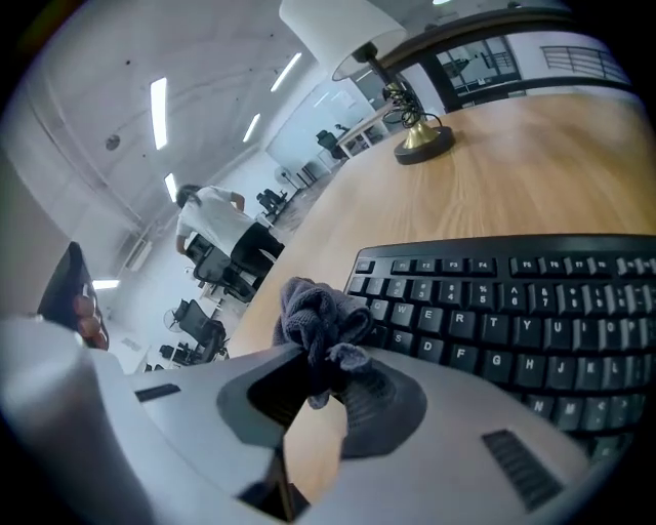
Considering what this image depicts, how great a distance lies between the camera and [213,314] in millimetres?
3940

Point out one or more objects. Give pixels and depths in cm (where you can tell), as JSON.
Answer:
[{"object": "keyboard", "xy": [514, 308]}, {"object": "cloth", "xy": [313, 318], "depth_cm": 7.9}]

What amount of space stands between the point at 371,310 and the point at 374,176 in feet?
1.02

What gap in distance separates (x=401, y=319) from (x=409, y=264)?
0.144 feet

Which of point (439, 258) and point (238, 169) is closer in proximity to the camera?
point (439, 258)

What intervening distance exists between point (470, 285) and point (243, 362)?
0.14 metres

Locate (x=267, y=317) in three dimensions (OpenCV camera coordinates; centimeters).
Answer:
(-11.0, 9.2, 26.0)

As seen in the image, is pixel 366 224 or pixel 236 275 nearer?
pixel 366 224

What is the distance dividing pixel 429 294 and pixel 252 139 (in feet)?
22.01

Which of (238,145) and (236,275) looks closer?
(236,275)

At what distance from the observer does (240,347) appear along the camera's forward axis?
0.869ft

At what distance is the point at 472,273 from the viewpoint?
0.08m

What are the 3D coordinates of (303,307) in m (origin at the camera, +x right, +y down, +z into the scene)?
(-0.014, 0.023, 0.085)

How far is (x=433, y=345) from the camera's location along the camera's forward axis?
73 mm

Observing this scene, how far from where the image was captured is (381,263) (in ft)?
0.44

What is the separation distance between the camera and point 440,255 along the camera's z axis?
9.8 cm

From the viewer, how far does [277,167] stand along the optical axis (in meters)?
5.03

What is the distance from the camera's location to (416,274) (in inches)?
4.17
